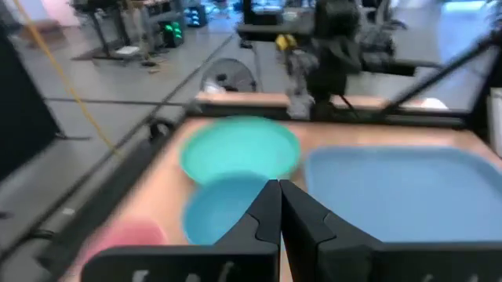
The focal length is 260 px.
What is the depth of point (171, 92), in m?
3.018
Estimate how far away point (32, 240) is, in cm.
132.0
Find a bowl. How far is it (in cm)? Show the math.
Position in the image: (216, 211)
Edges: (186, 237), (248, 174)
Span in the image = sqrt((248 - 186)**2 + (237 - 174)**2) = 88 px
True span ~ 12.7 cm
Distance = focal length * true span / span in the image = 260 * 12.7 / 88 = 37.5 cm
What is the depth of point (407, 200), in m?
0.427
